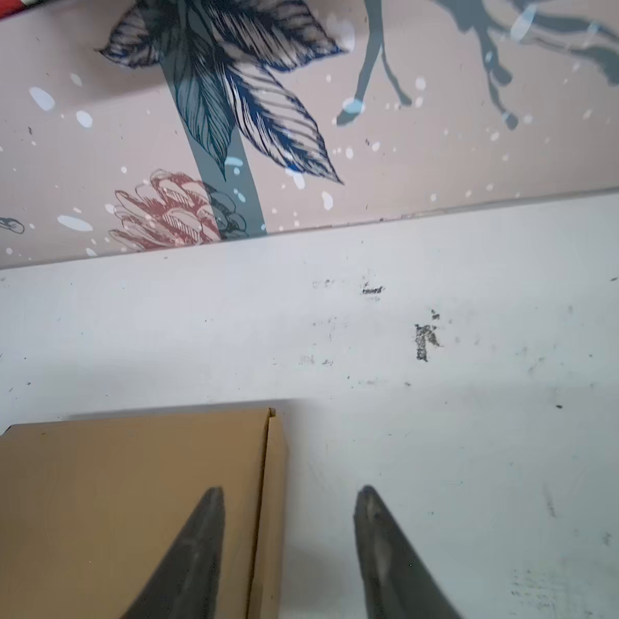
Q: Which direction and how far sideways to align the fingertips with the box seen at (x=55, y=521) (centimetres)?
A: 16.1cm left.
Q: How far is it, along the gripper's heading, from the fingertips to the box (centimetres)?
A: About 8.8cm.
